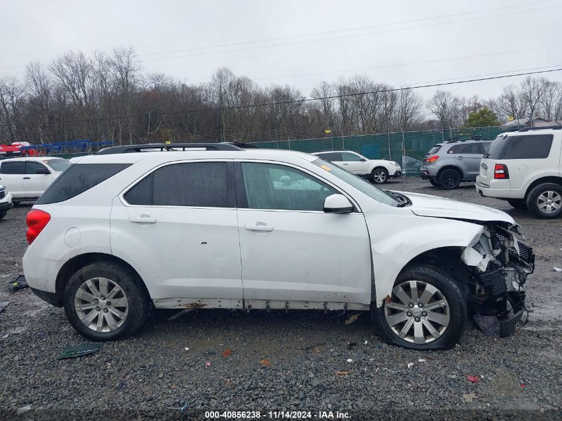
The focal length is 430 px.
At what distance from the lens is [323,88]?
2120 inches

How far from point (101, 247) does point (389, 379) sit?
2.71m

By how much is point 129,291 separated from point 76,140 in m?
49.8

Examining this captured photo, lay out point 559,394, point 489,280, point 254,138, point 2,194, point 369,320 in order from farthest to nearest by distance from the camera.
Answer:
1. point 254,138
2. point 2,194
3. point 369,320
4. point 489,280
5. point 559,394

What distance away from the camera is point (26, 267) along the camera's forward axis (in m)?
4.16

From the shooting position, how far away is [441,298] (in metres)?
3.63

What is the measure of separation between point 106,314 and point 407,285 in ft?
9.01

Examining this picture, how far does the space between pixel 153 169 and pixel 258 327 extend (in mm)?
1865

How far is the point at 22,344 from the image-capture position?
13.7 ft

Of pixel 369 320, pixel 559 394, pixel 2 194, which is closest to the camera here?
pixel 559 394

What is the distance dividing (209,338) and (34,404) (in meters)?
1.50

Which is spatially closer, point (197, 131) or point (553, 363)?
point (553, 363)

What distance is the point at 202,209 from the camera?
3.95m

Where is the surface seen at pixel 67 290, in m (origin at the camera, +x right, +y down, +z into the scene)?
(-1.98, 0.75, 4.04)

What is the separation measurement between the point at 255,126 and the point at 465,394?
1629 inches

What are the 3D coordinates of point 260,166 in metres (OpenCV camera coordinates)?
(-0.19, -0.41, 4.03)

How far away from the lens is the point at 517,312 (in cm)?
391

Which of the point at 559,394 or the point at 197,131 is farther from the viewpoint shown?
the point at 197,131

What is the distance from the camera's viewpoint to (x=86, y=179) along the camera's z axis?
13.8ft

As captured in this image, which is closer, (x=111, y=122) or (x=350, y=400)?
(x=350, y=400)

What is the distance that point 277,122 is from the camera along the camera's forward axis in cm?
4519

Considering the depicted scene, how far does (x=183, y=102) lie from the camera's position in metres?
49.1

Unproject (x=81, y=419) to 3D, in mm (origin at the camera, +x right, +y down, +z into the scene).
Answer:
(-1376, 1440, 2998)
